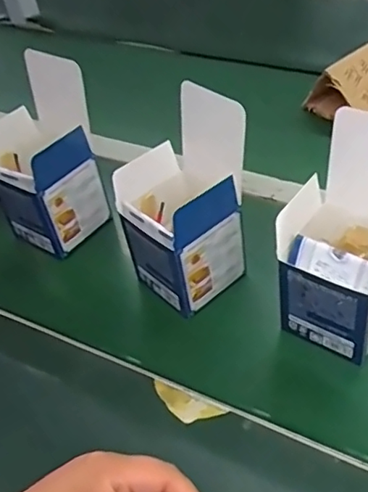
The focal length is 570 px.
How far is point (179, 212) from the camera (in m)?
0.479
